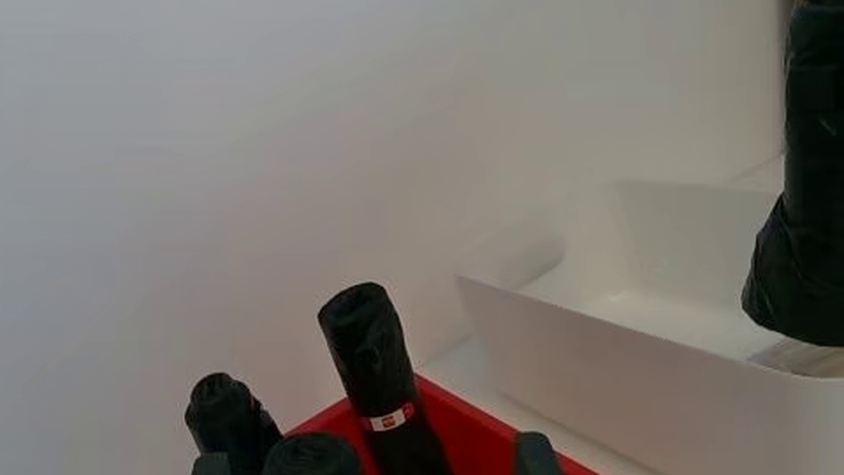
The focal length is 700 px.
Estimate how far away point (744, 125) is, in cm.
80.1
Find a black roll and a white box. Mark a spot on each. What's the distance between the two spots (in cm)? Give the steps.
Black roll: pixel (359, 319), depth ~ 39.4 cm
White box: pixel (612, 326), depth ~ 40.1 cm
Gap in the image plane ~ 14.7 cm
Depth gap = 40.1 - 39.4 = 0.7 cm
Total distance = sqrt(gap in the image plane**2 + depth gap**2) = sqrt(14.7**2 + 0.7**2) = 14.7 cm
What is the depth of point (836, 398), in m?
0.312
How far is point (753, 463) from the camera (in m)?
0.362
